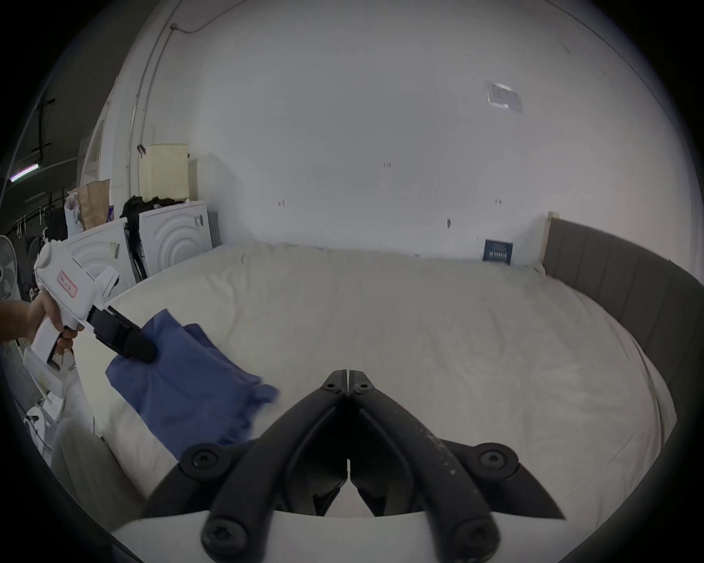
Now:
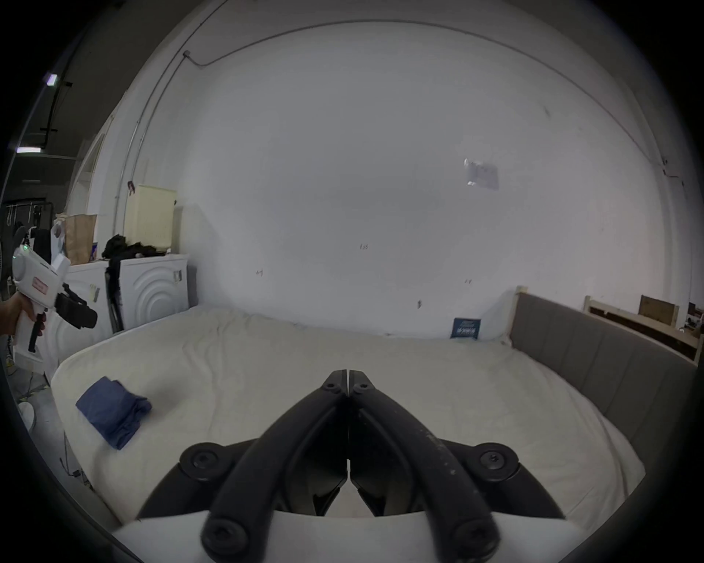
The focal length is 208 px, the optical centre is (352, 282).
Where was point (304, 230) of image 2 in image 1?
[324, 154]
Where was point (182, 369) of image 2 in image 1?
[202, 293]
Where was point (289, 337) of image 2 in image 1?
[314, 258]
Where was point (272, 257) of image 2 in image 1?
[292, 186]
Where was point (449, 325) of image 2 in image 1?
[480, 246]
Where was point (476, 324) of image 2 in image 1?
[507, 248]
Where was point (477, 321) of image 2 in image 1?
[509, 246]
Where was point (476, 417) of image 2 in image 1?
[516, 327]
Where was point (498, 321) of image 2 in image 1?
[530, 247]
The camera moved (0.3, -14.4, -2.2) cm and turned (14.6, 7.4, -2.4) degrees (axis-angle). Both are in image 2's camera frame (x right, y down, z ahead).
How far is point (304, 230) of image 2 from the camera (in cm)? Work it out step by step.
In image 1: (324, 154)
Lens distortion: too large to triangulate
Estimated depth ≈ 114.7 cm
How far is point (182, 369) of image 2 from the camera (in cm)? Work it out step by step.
In image 1: (202, 293)
Lens distortion: too large to triangulate
Estimated depth ≈ 50.2 cm
